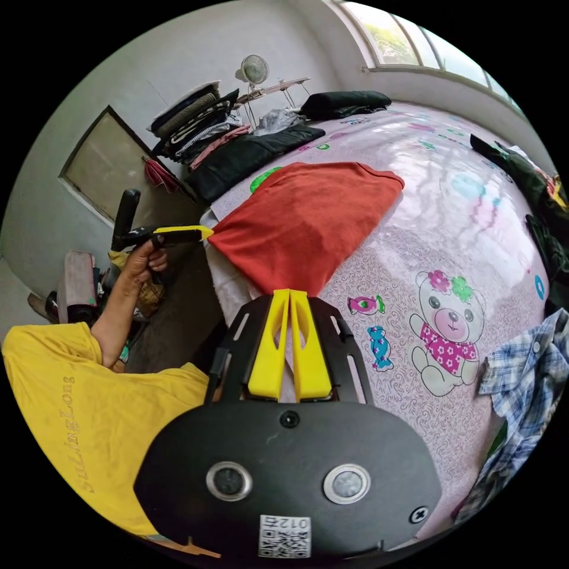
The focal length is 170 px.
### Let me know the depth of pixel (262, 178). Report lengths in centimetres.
Somewhere near 42.1 cm.

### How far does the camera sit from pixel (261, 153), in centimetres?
Approximately 49.0 cm.

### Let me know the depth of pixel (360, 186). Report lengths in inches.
Around 10.0 in.

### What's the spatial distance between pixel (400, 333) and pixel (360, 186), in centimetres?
Estimated: 25.6 cm.

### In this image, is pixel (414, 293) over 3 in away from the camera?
Yes

